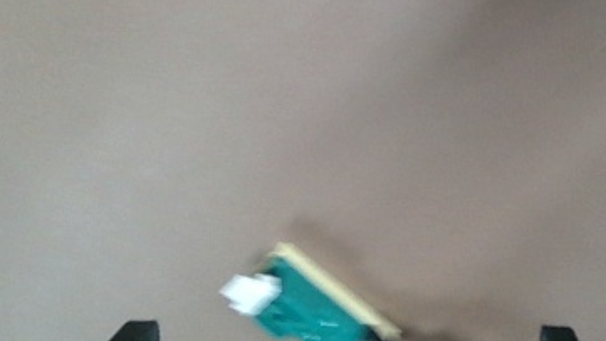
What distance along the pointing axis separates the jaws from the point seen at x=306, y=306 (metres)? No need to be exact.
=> 0.31
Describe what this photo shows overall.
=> A mostly empty, brownish-grey surface fills the view, with soft shadows across it. Near the bottom is a blurry teal object with a pale cream edge and a white piece at one end. Two dark tips, probably the gripper's fingers, show at the bottom of the frame.
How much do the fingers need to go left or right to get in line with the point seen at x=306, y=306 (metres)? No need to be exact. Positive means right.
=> -0.05
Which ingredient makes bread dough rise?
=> Yeast, usually
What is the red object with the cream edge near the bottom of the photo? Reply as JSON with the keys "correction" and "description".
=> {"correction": "The object with the cream edge is teal, not red.", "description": "A blurry teal object with a white piece at one end; exactly what it is can't be made out."}
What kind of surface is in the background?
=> It is a plain, brownish-grey surface with no clear pattern.
